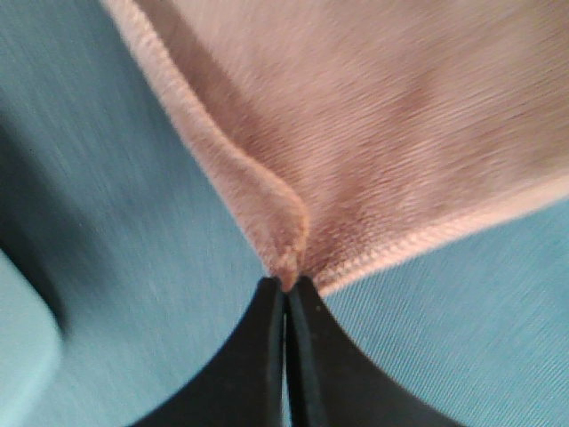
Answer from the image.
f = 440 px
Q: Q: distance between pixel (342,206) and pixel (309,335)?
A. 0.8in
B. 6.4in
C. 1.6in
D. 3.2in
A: D. 3.2in
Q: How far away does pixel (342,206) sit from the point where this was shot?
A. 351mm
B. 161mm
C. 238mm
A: B. 161mm
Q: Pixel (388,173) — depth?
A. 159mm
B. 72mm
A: A. 159mm
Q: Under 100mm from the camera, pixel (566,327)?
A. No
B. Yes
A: A. No
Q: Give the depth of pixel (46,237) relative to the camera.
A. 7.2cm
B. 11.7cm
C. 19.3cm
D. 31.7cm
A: C. 19.3cm
